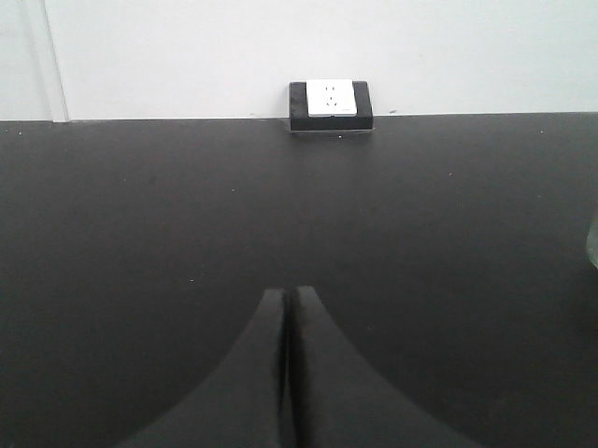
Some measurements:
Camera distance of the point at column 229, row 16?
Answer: ~804 mm.
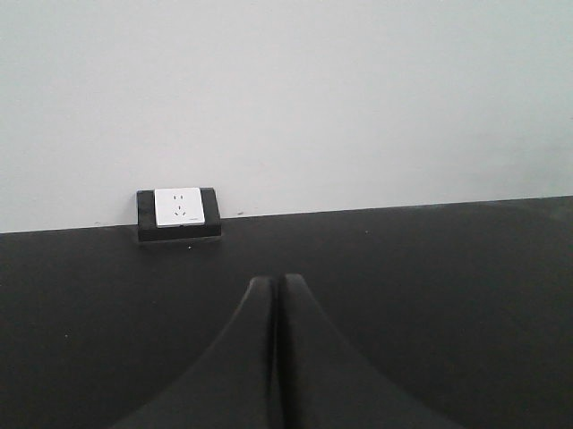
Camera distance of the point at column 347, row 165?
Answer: ~941 mm.
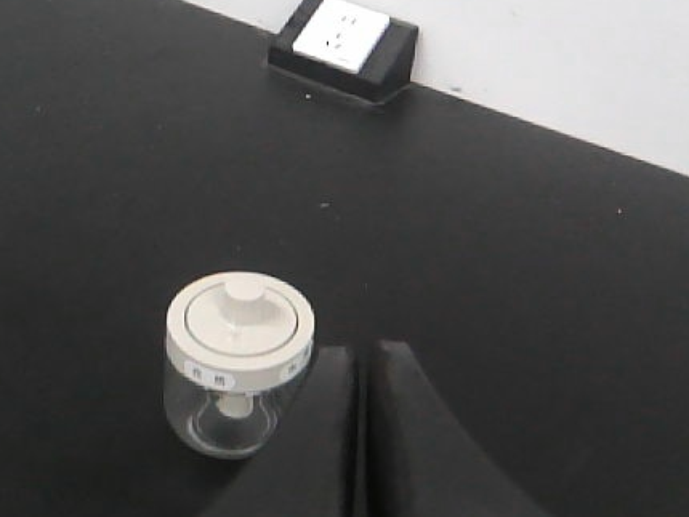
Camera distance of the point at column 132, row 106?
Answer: ~773 mm.
